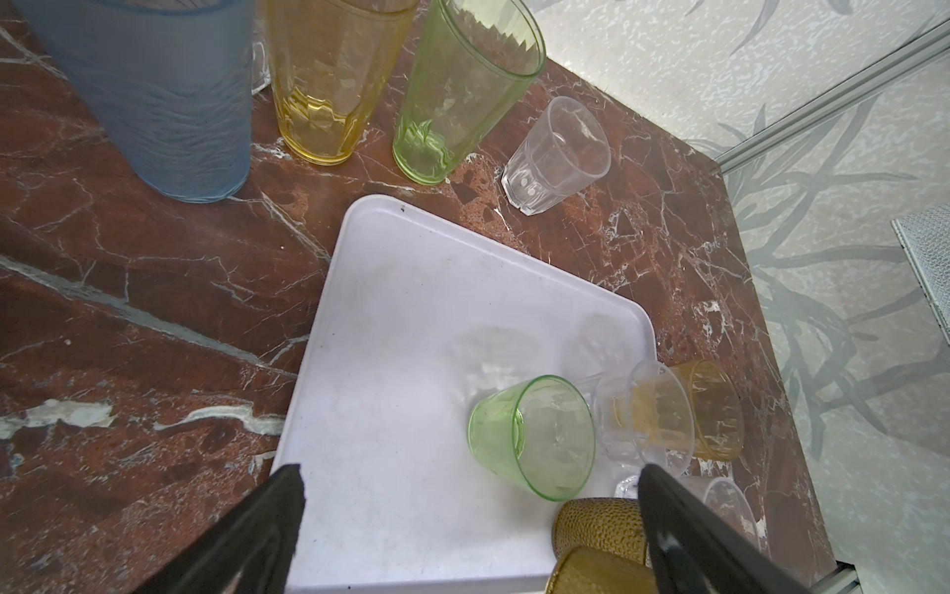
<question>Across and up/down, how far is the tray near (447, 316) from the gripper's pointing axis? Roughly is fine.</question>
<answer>left by 0.02m, then down by 0.06m</answer>
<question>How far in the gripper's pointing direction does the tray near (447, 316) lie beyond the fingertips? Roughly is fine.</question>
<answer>0.19m</answer>
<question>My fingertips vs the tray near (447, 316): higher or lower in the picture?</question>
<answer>lower</answer>
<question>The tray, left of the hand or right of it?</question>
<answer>left</answer>
